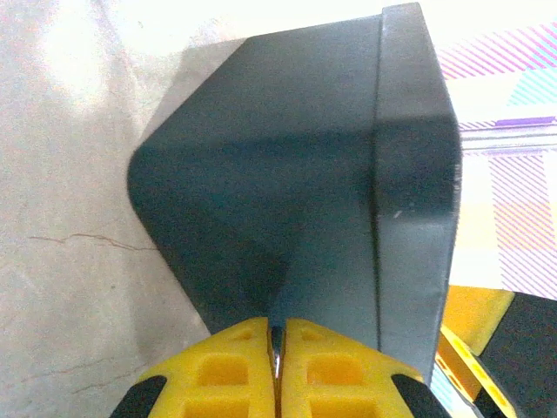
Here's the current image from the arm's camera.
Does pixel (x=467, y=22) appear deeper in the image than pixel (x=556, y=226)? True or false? False
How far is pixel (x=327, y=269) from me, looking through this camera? 3.2 inches
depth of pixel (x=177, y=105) 4.1 inches
